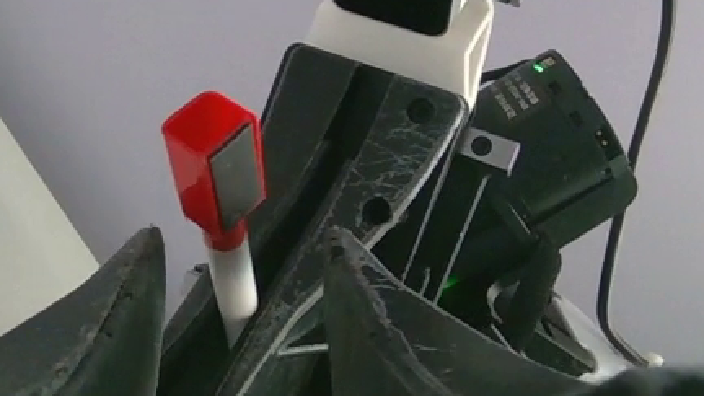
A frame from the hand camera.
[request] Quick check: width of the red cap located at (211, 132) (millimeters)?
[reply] 15 mm.
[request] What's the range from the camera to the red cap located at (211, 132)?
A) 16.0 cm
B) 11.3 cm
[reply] B
